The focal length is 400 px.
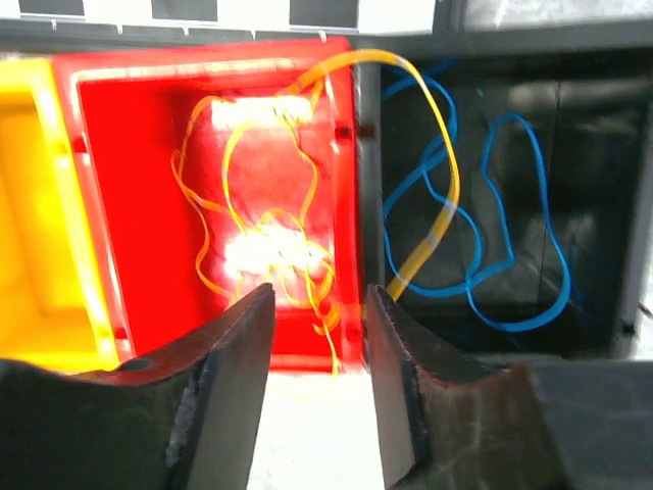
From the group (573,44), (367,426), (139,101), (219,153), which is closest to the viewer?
(573,44)

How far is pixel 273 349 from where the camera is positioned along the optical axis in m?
0.24

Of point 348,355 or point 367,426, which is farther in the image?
point 367,426

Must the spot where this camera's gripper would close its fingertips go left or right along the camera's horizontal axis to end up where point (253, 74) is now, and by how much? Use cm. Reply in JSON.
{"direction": "left", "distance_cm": 2.7}

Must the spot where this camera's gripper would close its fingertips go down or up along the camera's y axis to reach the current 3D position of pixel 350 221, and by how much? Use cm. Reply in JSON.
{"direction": "up", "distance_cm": 2.8}

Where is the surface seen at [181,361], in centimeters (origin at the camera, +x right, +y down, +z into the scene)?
(-2.9, 2.3, 7.6)

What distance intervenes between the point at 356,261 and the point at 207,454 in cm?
11.2

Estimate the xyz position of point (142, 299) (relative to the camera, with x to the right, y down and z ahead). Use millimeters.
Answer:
(-97, 29, 202)

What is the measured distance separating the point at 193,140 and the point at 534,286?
8.92 inches

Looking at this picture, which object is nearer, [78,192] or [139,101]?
[78,192]

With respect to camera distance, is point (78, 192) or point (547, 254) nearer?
point (78, 192)

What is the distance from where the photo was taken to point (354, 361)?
18.9 centimetres

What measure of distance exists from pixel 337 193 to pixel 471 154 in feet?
0.34

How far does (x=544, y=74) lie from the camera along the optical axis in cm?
21.1

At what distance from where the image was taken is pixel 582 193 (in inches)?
7.82

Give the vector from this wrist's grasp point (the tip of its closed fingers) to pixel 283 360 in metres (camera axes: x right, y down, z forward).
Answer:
(-0.024, 0.050, 0.083)

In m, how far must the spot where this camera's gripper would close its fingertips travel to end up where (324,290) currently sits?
0.11

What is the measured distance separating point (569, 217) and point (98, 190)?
9.12 inches

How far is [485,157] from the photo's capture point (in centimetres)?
22.8

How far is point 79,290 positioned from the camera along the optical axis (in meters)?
0.28

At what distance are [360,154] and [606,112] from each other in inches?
4.48

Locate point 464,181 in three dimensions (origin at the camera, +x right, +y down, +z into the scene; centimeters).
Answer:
(7.7, -3.6, 23.6)

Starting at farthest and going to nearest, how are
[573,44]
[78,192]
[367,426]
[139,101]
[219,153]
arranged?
[367,426] → [219,153] → [139,101] → [78,192] → [573,44]

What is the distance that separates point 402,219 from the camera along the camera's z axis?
244 mm

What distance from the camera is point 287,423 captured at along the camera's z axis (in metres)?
0.30

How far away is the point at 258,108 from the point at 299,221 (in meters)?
0.07

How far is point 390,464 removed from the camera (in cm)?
8.0
